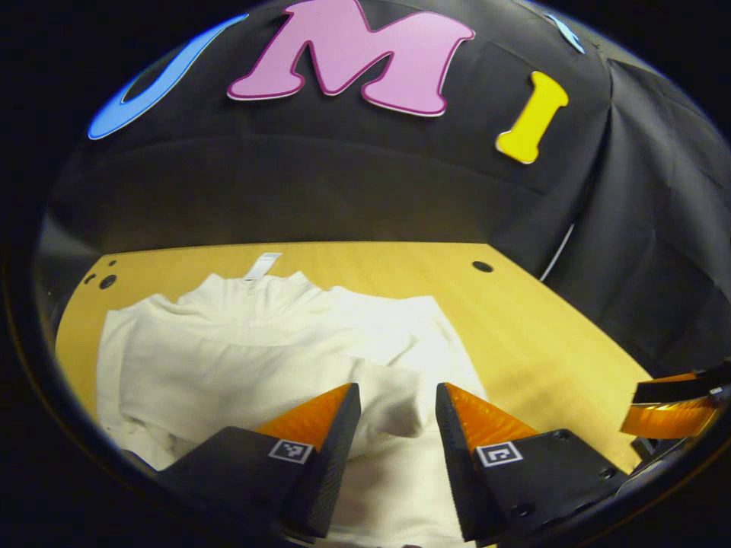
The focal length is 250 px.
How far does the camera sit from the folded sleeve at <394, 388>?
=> Approx. 19.3 centimetres.
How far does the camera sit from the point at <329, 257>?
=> Approx. 44.7 centimetres.
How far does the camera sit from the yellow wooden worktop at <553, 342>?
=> Approx. 31.2 centimetres.
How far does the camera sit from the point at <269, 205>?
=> Approx. 39.9 centimetres.
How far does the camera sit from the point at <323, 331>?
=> Approx. 26.4 centimetres.
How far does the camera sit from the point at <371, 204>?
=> Approx. 44.6 centimetres.
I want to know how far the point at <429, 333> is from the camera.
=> Approx. 30.5 centimetres.
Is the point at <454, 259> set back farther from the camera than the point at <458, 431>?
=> Yes.
